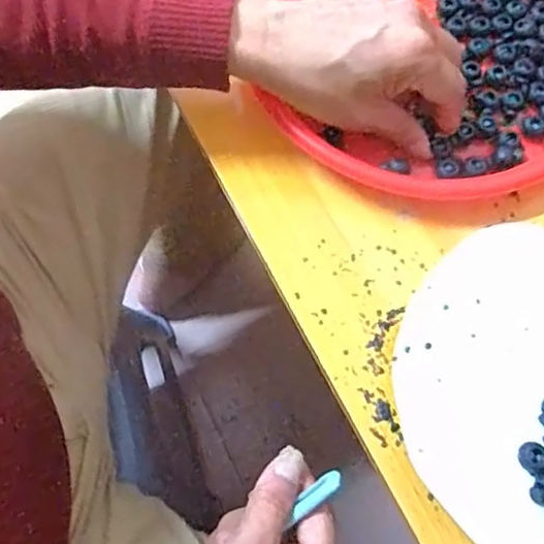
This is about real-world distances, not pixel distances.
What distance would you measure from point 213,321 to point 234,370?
74 millimetres

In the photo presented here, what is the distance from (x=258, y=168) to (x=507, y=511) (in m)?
0.24

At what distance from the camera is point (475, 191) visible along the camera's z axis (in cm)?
37.9

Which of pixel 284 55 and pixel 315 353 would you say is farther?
pixel 315 353

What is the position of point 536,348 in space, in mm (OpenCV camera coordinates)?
(153, 42, 370)

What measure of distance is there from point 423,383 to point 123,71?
0.800ft

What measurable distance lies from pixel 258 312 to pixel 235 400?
12.3cm

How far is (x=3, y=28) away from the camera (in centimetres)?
31.2

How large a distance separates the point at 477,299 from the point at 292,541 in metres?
0.18

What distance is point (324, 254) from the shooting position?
1.292ft

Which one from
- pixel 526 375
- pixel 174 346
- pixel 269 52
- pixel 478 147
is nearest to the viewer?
pixel 269 52

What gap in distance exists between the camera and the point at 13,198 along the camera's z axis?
17.87 inches

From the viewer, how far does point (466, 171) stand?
39.8cm

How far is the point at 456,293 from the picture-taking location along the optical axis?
37.1cm

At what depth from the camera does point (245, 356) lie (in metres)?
0.88

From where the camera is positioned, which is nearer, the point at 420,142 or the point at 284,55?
the point at 284,55

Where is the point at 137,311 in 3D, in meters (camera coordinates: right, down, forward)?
(-0.174, 0.047, 0.815)

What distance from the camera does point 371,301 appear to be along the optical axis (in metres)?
0.39

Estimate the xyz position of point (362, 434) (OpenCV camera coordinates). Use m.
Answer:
(0.051, 0.089, 0.363)

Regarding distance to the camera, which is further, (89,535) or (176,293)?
(176,293)

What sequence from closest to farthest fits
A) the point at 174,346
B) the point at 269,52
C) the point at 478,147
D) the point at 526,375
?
the point at 269,52 < the point at 526,375 < the point at 478,147 < the point at 174,346

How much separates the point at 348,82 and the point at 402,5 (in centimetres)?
5.2

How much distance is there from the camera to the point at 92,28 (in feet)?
1.03
